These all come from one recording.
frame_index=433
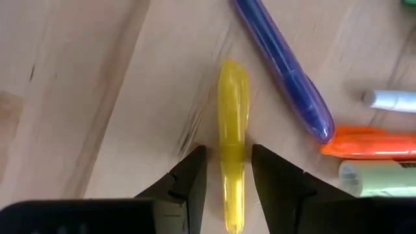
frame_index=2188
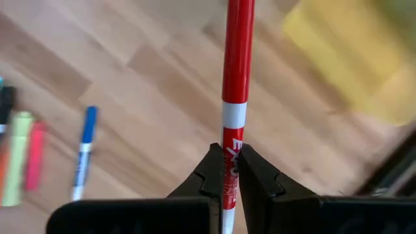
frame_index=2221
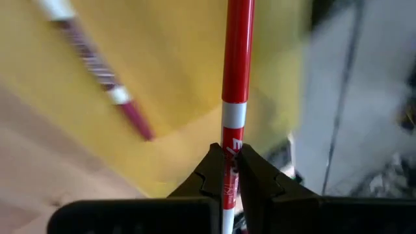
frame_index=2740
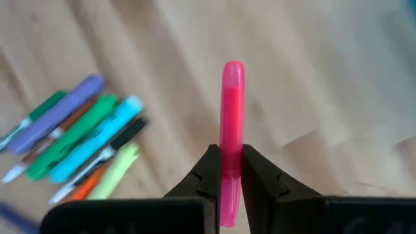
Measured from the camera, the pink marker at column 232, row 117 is 3.6 inches away.
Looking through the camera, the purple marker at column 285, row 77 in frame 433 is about 3.7 inches away.
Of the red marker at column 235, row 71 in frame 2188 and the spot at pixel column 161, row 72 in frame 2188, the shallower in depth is the red marker at column 235, row 71 in frame 2188.
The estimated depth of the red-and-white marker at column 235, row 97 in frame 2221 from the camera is 3.5 inches.
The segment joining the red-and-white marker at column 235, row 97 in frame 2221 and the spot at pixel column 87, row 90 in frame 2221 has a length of 4.8 inches.
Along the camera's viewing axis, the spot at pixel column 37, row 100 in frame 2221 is 5.7 inches out.
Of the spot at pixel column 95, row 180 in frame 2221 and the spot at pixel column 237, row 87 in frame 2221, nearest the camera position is the spot at pixel column 237, row 87 in frame 2221.
